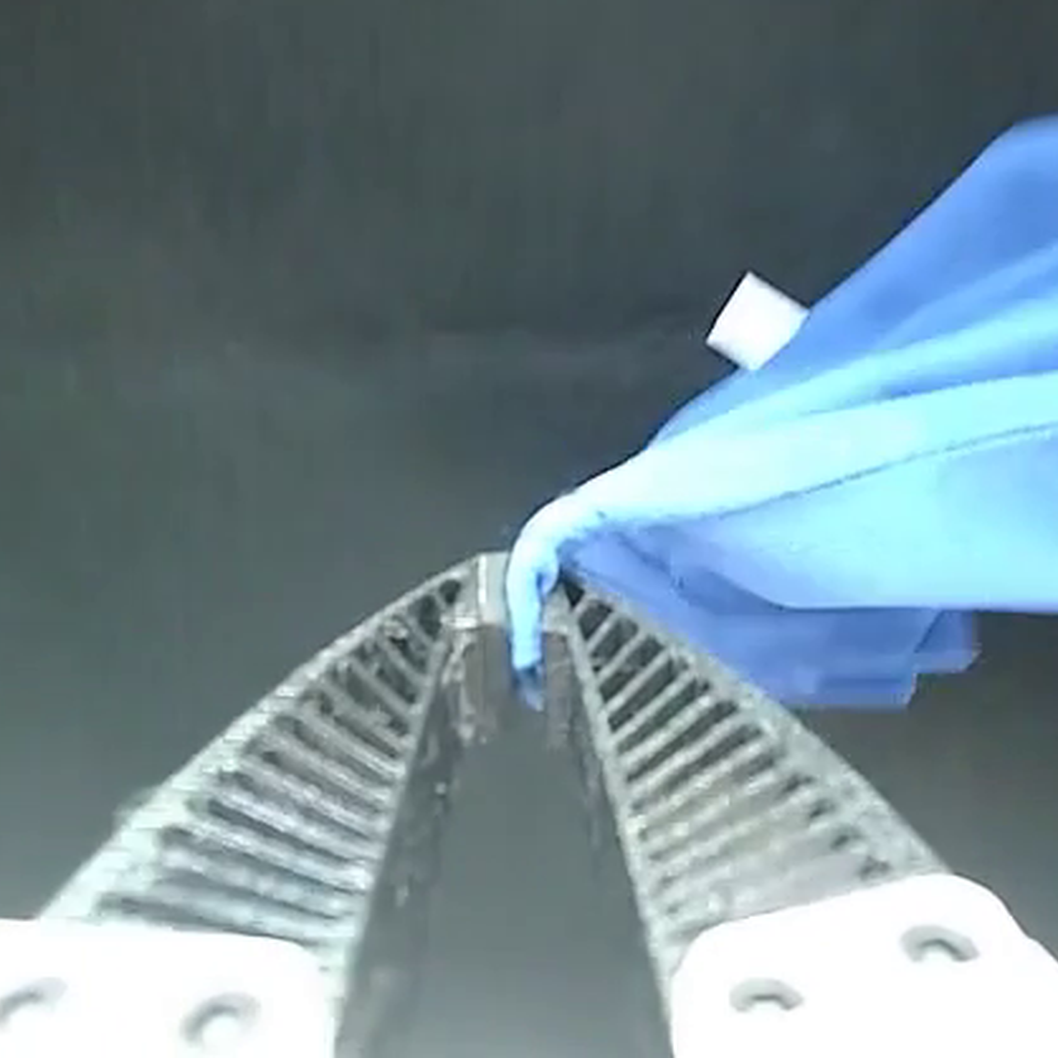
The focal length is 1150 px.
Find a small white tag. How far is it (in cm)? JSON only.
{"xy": [753, 317], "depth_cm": 29.3}
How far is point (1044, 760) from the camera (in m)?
0.280
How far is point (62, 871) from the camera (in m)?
0.321
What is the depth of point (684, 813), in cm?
9.6
